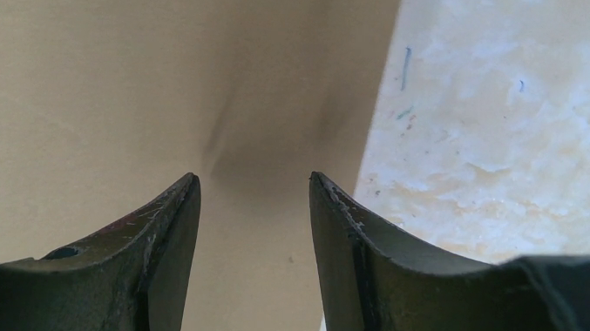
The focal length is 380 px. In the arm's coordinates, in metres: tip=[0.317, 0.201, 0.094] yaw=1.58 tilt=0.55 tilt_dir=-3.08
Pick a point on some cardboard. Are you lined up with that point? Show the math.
Cardboard: at (216, 69)
Going straight down, the gripper lands at: (259, 127)
Offset right in the picture ~ -0.023 m
Offset up in the picture ~ 0.032 m
Picture right, in the arm's axes = (cos(yaw), sin(yaw)) = (cos(1.58), sin(1.58)) = (-0.009, 1.000)
Picture up, in the arm's axes = (-sin(yaw), cos(yaw)) = (-1.000, -0.009)
Move = offset right * picture right + offset up * picture up = -0.023 * (-0.009, 1.000) + 0.032 * (-1.000, -0.009) = (-0.032, -0.023) m
Target = tip + move = (0.317, 0.201) + (-0.032, -0.023) = (0.285, 0.178) m
Length of the move = sqrt((-0.032)**2 + (-0.023)**2) = 0.039 m
Lined up (within 0.02 m)? 0.039 >= 0.02, so no
